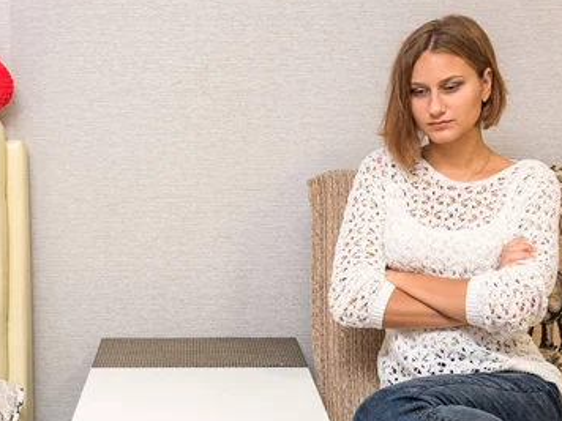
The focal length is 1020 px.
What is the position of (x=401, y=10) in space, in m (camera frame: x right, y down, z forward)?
(0.26, -0.44, 2.27)

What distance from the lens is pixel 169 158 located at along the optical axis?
227cm

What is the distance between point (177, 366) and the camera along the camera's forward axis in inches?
80.0

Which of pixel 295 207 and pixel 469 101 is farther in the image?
pixel 295 207

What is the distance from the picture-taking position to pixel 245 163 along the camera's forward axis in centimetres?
228

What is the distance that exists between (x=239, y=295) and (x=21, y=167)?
1.85ft

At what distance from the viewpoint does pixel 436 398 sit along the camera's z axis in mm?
1704

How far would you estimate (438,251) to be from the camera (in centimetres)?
189

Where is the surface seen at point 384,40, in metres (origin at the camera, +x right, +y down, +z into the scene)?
(0.23, -0.37, 2.27)

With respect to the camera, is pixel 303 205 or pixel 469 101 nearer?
pixel 469 101

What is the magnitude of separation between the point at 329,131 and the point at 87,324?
70cm

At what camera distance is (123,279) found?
90.0 inches

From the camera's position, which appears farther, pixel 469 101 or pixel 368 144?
pixel 368 144

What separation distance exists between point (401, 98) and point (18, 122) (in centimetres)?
86

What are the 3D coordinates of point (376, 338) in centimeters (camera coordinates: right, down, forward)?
(19, 26, 207)

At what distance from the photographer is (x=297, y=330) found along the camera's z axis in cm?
233

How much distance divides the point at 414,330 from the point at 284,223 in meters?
0.50

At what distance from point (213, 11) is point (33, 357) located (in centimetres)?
88

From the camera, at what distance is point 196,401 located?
1.80m

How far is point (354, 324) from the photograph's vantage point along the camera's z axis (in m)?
1.87

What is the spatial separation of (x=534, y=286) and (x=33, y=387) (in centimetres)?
116
